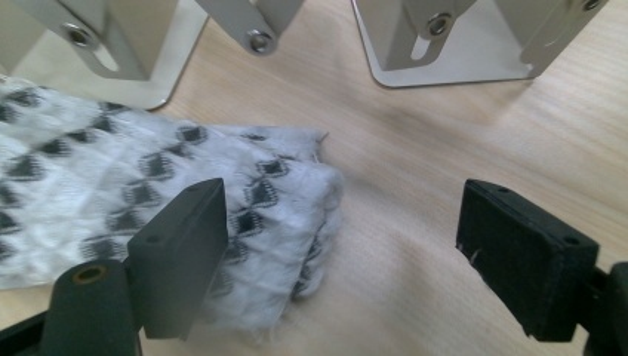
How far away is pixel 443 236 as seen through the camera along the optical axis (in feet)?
0.424

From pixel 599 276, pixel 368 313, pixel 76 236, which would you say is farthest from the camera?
pixel 368 313

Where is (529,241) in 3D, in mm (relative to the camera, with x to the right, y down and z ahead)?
(47, 14, 69)

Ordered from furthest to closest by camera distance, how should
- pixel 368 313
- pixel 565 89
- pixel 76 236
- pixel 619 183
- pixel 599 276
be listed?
pixel 565 89 → pixel 619 183 → pixel 368 313 → pixel 76 236 → pixel 599 276

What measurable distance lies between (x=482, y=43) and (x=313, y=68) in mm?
95

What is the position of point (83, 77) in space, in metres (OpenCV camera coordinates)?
(-0.118, -0.051, 0.164)

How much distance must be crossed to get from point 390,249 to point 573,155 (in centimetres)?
10.0

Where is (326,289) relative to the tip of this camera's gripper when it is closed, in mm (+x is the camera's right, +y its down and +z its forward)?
(-4, 35, 7)

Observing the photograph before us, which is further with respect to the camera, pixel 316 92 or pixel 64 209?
pixel 316 92

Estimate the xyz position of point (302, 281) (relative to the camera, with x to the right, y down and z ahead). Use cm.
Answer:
(-0.4, 3.7, 11.6)

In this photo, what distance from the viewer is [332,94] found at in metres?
0.161

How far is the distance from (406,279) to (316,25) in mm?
142

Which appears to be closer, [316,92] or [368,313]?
[368,313]

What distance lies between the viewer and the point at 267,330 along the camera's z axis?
11.2 centimetres

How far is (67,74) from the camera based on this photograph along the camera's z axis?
0.164m

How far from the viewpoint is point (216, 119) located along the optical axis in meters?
0.153

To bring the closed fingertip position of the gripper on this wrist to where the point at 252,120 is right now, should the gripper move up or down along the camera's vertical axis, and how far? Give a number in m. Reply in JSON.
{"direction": "up", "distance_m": 0.033}

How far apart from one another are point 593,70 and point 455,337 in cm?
16.0

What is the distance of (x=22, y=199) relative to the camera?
116 mm

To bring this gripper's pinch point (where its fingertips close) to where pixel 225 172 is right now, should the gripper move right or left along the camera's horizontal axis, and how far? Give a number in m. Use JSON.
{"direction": "left", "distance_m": 0.037}

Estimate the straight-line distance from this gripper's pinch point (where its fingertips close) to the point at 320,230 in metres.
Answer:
0.018

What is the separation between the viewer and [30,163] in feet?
0.389

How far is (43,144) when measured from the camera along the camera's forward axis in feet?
0.405

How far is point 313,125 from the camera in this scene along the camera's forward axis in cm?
15.2

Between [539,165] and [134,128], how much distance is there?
175 millimetres

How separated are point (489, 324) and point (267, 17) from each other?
133 mm
